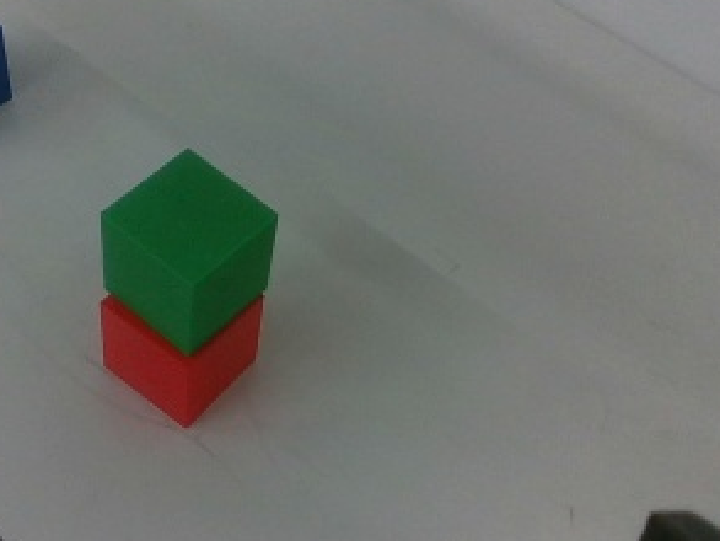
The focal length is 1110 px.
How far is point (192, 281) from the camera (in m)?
0.41
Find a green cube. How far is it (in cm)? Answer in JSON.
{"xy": [187, 227], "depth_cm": 42.6}
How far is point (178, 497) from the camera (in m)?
0.48
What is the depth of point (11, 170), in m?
0.57
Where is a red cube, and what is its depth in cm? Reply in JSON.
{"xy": [178, 382], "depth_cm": 47.2}
